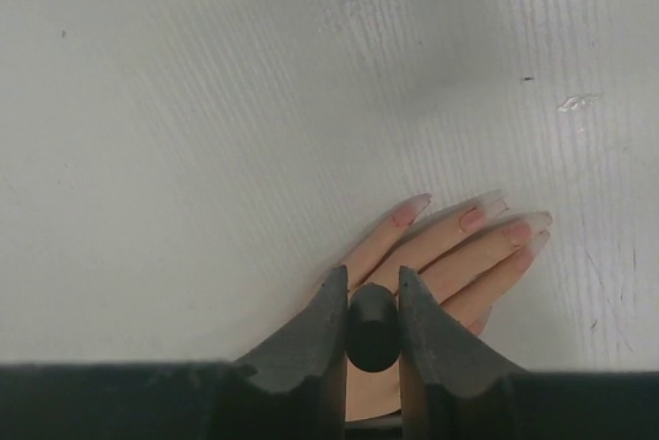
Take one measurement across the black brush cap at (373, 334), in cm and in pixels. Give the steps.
Physical size ≈ 2.5 cm
Edge pixels: (373, 284), (373, 373)
Size in pixels = 373 − 284 = 89 px
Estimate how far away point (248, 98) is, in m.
0.223
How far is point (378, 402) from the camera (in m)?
0.267
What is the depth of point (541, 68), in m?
0.196
